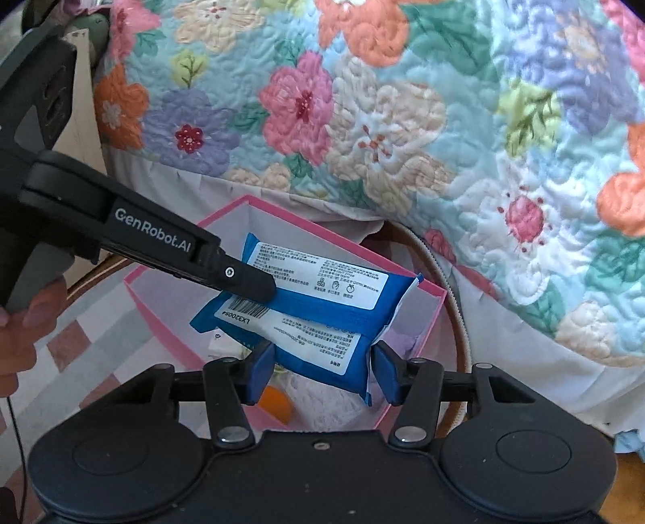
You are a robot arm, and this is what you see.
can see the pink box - Yes.
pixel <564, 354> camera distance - 21.0 centimetres.
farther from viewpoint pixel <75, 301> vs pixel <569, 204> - Pixel <75, 301>.
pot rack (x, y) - No pot rack visible.
